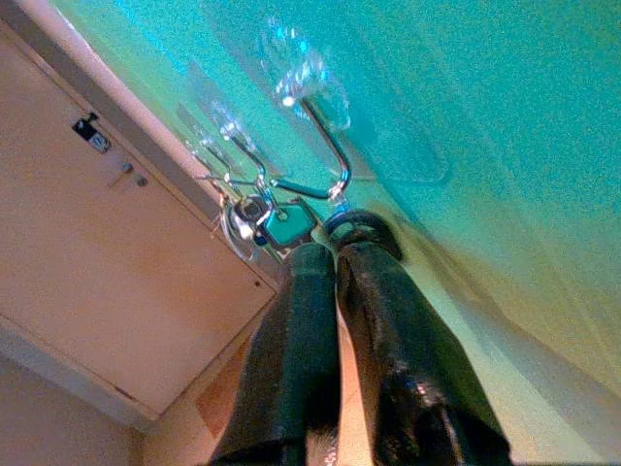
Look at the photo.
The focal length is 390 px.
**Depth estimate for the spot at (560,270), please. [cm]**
I'd estimate 6 centimetres.

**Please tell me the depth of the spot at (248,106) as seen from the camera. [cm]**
12 centimetres or so.

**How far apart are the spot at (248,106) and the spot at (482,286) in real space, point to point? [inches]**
They're about 3 inches apart.

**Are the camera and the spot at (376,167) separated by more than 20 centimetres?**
Nope

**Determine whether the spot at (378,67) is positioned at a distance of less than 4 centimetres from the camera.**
Nope

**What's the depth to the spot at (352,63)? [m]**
Roughly 0.07 metres from the viewpoint.

